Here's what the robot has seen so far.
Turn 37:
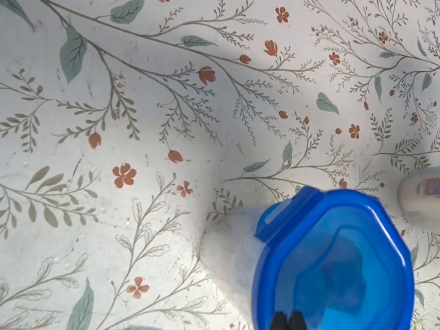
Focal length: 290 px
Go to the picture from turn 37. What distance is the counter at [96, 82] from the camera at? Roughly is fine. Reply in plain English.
The estimated depth of the counter at [96, 82] from the camera is 0.24 metres.

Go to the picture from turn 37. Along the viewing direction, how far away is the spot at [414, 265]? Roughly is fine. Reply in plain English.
The spot at [414, 265] is at a depth of 0.31 metres.

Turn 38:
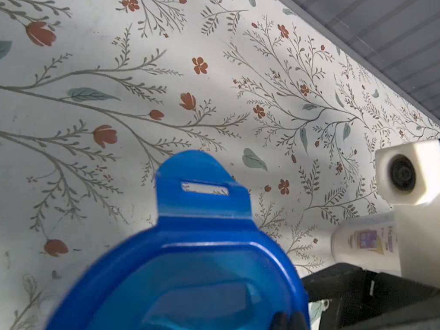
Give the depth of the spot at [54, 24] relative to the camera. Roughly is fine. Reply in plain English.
Seen from the camera, the spot at [54, 24] lies at a depth of 0.23 metres.

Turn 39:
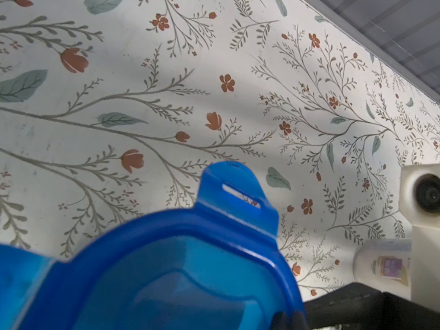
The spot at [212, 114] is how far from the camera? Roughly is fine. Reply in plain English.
The camera sees the spot at [212, 114] at a depth of 0.26 metres.

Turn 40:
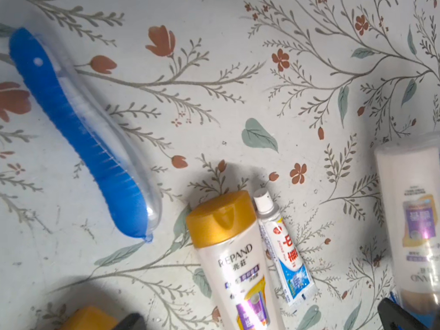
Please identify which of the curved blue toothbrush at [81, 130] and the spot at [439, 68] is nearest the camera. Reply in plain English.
Comparing how far the curved blue toothbrush at [81, 130] and the spot at [439, 68] are from the camera, the nearer is the curved blue toothbrush at [81, 130].

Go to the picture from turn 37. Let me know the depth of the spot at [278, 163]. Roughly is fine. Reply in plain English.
The spot at [278, 163] is at a depth of 0.28 metres.

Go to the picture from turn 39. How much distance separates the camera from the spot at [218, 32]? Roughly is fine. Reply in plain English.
The spot at [218, 32] is at a depth of 0.28 metres.

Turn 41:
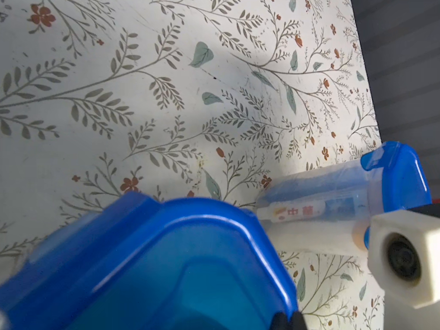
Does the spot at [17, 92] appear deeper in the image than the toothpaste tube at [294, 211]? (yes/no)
no

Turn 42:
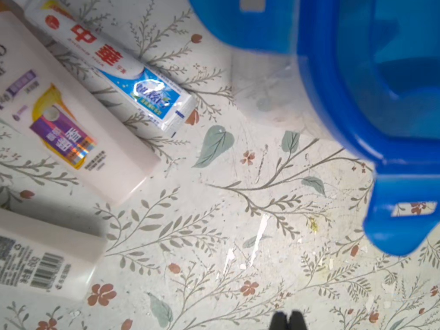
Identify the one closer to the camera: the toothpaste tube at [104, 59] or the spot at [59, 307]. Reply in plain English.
Looking at the toothpaste tube at [104, 59] and the spot at [59, 307], the camera sits closer to the toothpaste tube at [104, 59].

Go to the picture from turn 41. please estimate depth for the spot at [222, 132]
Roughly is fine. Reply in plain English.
By my estimate, the spot at [222, 132] is 0.28 metres from the camera.

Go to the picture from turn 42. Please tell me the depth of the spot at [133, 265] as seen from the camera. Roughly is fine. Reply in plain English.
The spot at [133, 265] is at a depth of 0.22 metres.

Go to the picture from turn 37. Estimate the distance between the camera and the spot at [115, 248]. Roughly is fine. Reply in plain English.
Seen from the camera, the spot at [115, 248] lies at a depth of 0.23 metres.

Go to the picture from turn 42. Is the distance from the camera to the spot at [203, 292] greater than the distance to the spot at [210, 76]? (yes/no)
yes

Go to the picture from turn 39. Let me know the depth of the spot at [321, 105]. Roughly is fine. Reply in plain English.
Seen from the camera, the spot at [321, 105] lies at a depth of 0.33 metres.

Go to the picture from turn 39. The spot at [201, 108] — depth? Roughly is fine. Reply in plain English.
The camera is separated from the spot at [201, 108] by 0.26 metres.

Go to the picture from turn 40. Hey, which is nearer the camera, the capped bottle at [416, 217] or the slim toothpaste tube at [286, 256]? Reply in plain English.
Weighing the capped bottle at [416, 217] against the slim toothpaste tube at [286, 256] for camera distance, the nearer is the capped bottle.

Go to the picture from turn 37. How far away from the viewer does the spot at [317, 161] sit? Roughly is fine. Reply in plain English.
Measured from the camera, the spot at [317, 161] is 0.29 metres away.

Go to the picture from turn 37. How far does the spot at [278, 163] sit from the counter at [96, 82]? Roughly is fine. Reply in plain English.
The Euclidean distance from the counter at [96, 82] to the spot at [278, 163] measures 0.16 metres.

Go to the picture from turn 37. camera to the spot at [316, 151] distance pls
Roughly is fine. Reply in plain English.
Along the camera's viewing axis, the spot at [316, 151] is 0.29 metres out.

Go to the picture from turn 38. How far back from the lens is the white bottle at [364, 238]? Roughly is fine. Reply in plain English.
The depth of the white bottle at [364, 238] is 0.28 metres.

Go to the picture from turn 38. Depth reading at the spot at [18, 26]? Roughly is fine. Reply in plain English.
Along the camera's viewing axis, the spot at [18, 26] is 0.22 metres out.

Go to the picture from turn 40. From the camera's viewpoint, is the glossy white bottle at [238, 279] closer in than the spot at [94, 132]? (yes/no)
no

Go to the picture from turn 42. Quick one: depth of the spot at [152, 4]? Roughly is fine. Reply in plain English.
The camera is separated from the spot at [152, 4] by 0.19 metres.

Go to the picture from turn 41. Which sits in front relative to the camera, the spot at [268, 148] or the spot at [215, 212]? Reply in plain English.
Between the spot at [268, 148] and the spot at [215, 212], the one more in the foreground is the spot at [215, 212].

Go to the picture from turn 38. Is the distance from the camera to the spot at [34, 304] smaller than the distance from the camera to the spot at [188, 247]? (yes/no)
no

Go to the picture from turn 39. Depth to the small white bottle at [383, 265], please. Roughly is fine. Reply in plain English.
The camera's distance to the small white bottle at [383, 265] comes out to 0.27 metres.

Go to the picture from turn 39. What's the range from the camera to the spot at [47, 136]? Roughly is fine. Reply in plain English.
The spot at [47, 136] has a depth from the camera of 0.21 metres.

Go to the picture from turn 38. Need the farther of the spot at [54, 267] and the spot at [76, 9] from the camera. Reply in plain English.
Checking the spot at [54, 267] against the spot at [76, 9], the farther from the camera turns out to be the spot at [76, 9].

